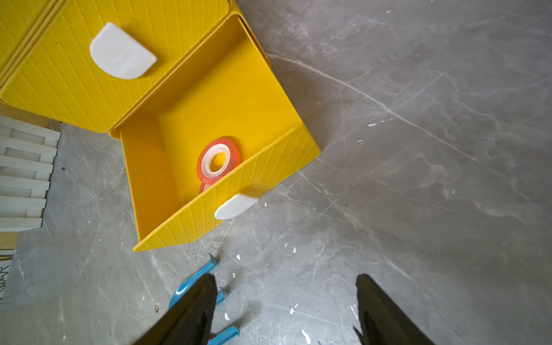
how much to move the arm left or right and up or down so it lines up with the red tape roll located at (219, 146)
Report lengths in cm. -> In the wrist camera view, aligning the jaws with the red tape roll located at (219, 146) takes a move of 8 centimeters to the left and 1 centimeter up.
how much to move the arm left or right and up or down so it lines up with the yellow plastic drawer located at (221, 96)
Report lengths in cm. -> In the wrist camera view, aligning the jaws with the yellow plastic drawer located at (221, 96) takes a move of 8 centimeters to the left and 6 centimeters up.
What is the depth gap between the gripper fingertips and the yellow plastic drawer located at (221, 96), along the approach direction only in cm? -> Along the tool axis, the yellow plastic drawer located at (221, 96) sits beyond the tool tip by 21 centimeters.
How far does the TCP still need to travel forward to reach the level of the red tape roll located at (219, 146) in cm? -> The fingertips would draw level with the red tape roll located at (219, 146) after a forward move of 16 centimeters.
